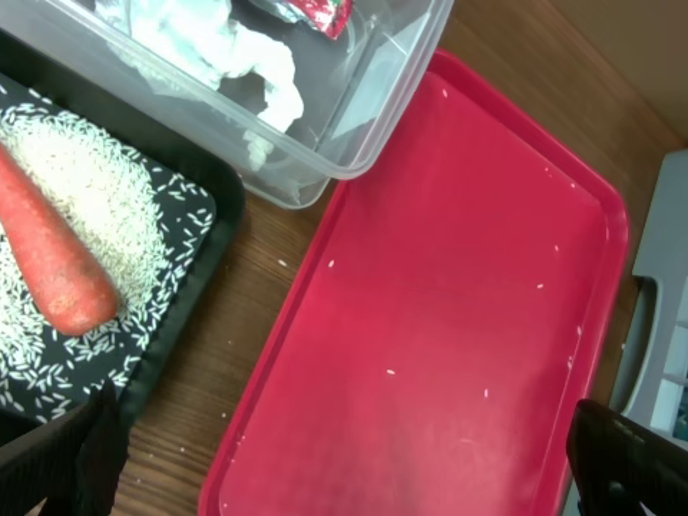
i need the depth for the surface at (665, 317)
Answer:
42.7 cm
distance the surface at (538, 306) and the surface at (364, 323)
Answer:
17.6 cm
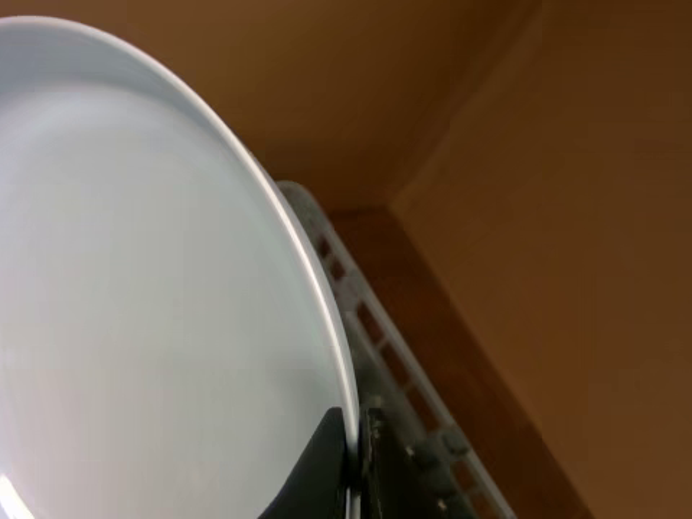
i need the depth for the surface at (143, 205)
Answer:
13.6 cm
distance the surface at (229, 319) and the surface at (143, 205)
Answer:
4.4 cm
